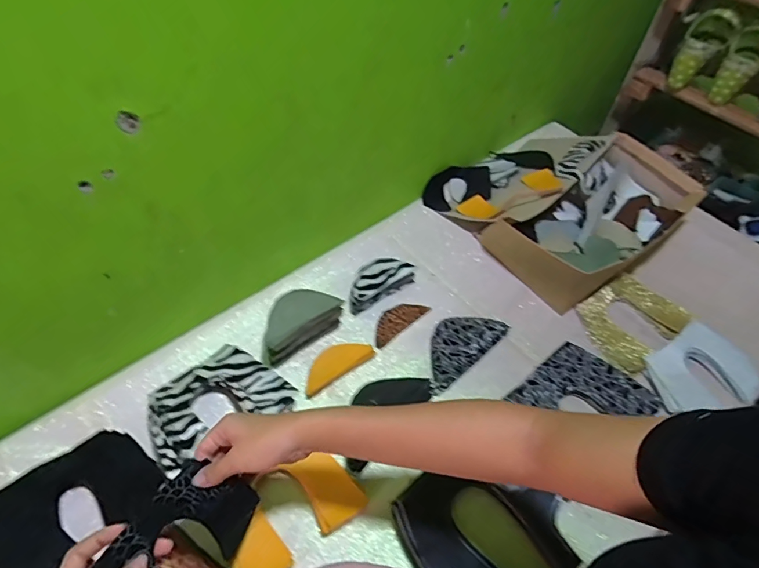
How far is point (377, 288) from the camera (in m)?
0.700
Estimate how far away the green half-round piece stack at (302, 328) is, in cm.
65.5
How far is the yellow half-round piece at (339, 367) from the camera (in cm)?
64.3
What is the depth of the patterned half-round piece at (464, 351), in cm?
67.4
